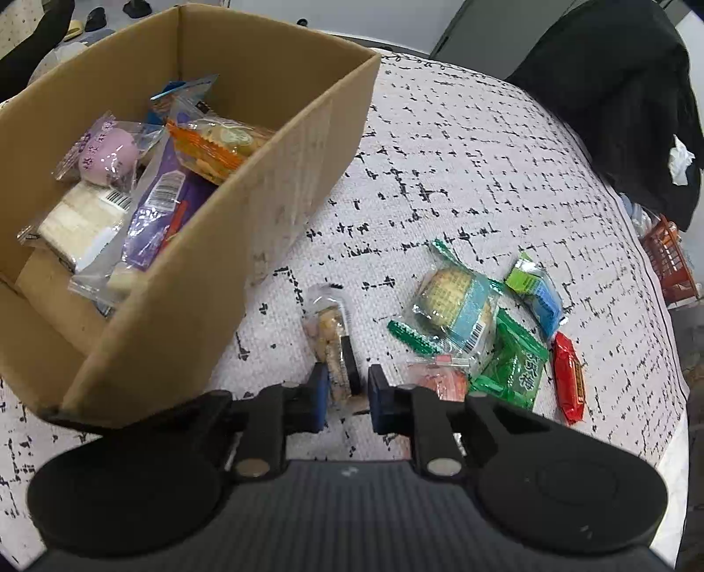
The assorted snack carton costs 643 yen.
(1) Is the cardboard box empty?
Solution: No, it isn't.
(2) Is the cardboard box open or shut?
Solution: Open
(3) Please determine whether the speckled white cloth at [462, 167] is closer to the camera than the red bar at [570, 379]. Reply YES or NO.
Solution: NO.
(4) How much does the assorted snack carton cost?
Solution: 643 yen
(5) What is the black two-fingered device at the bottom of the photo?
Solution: It is a robotic gripper.
